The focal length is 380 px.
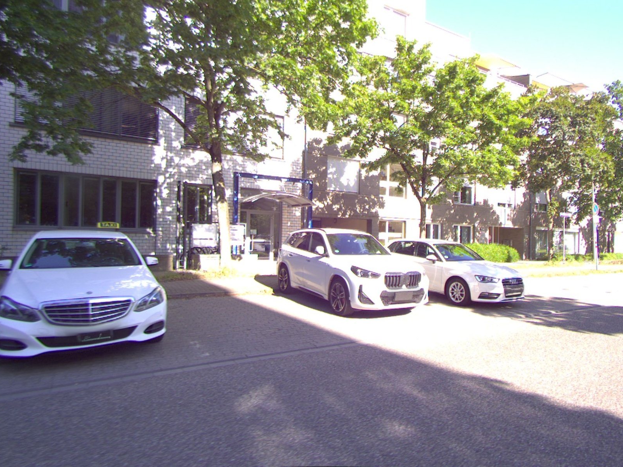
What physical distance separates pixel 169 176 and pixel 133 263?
1133 cm

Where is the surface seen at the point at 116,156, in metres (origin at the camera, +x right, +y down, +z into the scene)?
(-7.61, -2.90, 15.37)

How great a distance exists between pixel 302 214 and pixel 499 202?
17.8 m

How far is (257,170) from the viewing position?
18076 millimetres

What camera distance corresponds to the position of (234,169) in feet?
52.6

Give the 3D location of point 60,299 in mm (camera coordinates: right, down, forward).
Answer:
(-2769, 698, 4354)

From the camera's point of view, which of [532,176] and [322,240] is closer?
[322,240]

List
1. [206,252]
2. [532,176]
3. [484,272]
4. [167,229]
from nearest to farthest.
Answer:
[484,272], [206,252], [167,229], [532,176]

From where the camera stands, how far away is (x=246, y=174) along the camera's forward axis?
1624 centimetres

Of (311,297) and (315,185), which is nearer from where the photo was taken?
(311,297)

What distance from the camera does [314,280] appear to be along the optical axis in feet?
26.6

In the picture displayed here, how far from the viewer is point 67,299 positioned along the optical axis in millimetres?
4428

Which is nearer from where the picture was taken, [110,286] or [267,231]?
[110,286]

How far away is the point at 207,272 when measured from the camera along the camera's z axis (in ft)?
36.9

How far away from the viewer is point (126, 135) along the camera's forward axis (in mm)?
15747

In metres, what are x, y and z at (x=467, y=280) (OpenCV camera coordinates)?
(3.43, 1.00, 8.28)

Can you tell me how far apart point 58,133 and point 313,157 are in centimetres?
1291

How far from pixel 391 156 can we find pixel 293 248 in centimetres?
792

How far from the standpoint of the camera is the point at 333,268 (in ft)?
24.3

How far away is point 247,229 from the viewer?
18069mm

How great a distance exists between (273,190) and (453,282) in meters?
9.02

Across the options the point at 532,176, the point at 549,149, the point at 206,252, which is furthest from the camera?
the point at 532,176

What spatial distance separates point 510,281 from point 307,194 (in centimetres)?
1077
